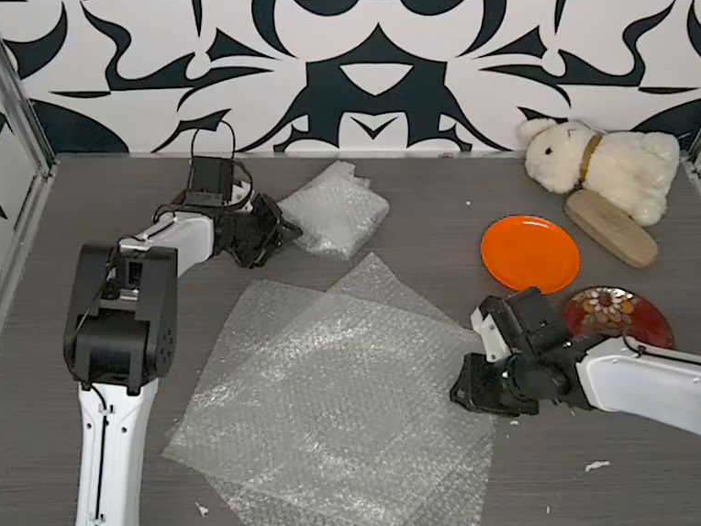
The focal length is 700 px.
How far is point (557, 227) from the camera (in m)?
1.108
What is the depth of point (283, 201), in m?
1.121
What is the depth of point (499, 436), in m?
0.906
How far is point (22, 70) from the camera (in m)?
1.137
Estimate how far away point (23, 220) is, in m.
1.213
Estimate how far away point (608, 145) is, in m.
1.123
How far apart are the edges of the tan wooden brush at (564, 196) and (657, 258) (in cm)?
16.9
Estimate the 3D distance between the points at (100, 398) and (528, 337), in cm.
44.0
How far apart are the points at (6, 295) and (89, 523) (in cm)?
55.5
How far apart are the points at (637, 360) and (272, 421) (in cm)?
48.0
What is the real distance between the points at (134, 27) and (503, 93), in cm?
60.6
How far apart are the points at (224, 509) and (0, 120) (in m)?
0.732
